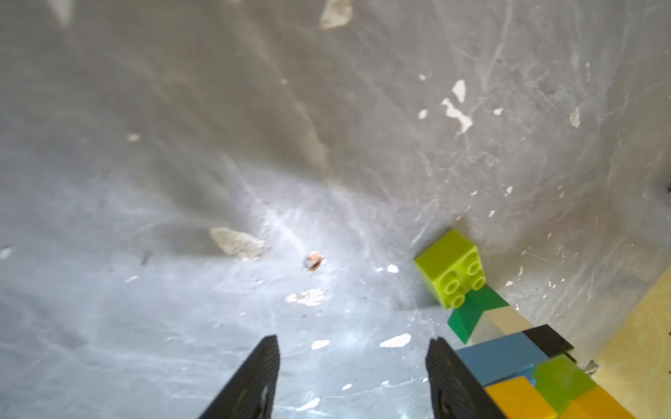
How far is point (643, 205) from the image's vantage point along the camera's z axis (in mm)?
267

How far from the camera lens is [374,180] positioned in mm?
125

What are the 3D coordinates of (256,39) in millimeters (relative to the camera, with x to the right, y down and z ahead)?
(-25, -50, 85)

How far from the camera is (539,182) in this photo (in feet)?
0.580

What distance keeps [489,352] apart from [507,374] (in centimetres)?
1.3

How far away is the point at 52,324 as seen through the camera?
0.101 meters

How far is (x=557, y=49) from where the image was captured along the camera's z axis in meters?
0.132

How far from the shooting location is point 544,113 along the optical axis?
5.87 inches

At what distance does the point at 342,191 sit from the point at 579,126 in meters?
0.168

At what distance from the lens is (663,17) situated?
152 millimetres

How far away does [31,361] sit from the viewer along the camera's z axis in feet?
0.341

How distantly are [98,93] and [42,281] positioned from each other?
62 mm

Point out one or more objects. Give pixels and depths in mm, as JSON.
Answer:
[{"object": "lime brick", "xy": [560, 377], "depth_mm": 147}]

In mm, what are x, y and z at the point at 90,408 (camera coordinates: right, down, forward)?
(-104, 80, 122)

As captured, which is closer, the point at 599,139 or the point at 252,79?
the point at 252,79

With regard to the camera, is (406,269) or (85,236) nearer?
(85,236)

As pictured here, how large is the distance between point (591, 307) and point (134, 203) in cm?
49.4

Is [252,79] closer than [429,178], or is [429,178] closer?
[252,79]
